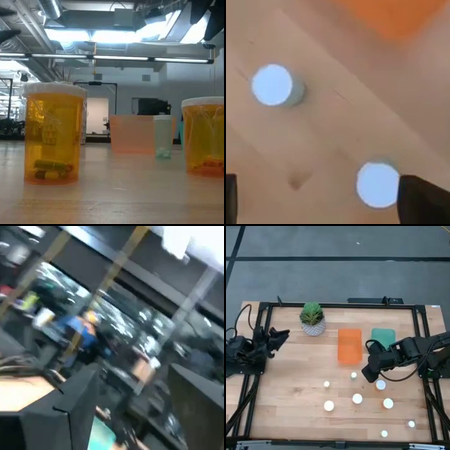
- Say which is more distant from the camera: the capped bottle at (x=378, y=185) or pixel (x=227, y=43).
- Pixel (x=227, y=43) is the more distant one.
- how far is pixel (x=269, y=26) from pixel (x=227, y=43) in real life
- Somewhere around 37 mm.
- Tell me the distance from the viewpoint to pixel (x=269, y=26).
- The depth is 313 mm.
- Pixel (x=239, y=223) — depth?
- It's about 313 mm away.
- Next, the distance between pixel (x=288, y=138) and the capped bottle at (x=378, y=185).
- It's about 94 mm.
- How much distance separates the camera from pixel (x=285, y=10)?
- The depth is 312 mm.
- i need the depth for pixel (x=288, y=138)
- 310 mm from the camera.
